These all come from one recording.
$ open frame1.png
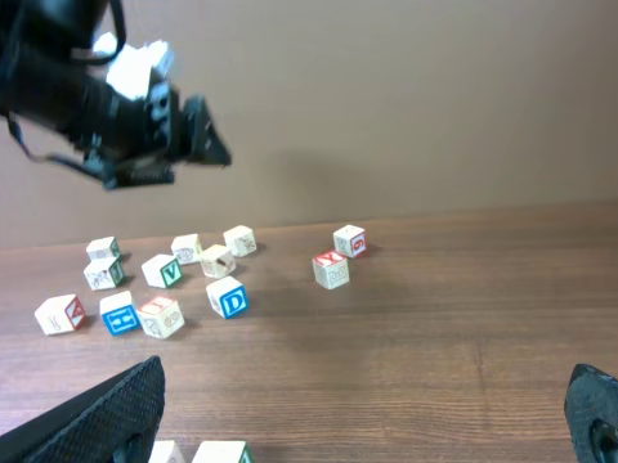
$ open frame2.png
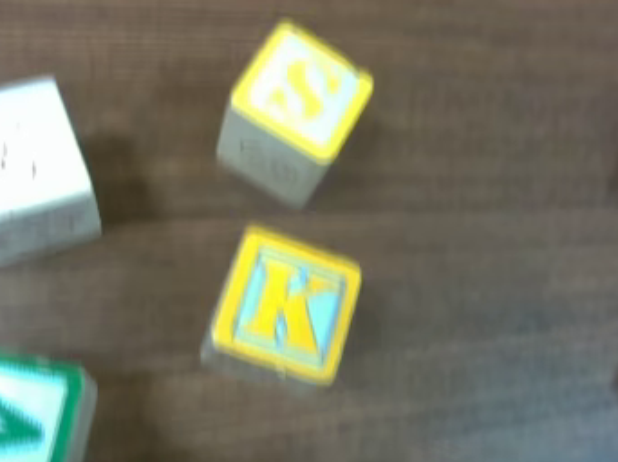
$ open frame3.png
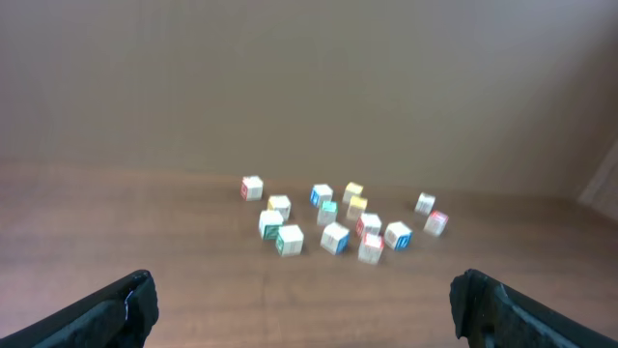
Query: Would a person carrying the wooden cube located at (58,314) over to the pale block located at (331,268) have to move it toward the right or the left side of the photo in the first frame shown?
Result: right
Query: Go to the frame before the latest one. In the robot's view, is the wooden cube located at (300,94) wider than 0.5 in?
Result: yes
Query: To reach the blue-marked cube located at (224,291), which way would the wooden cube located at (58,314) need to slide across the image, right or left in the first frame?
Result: right
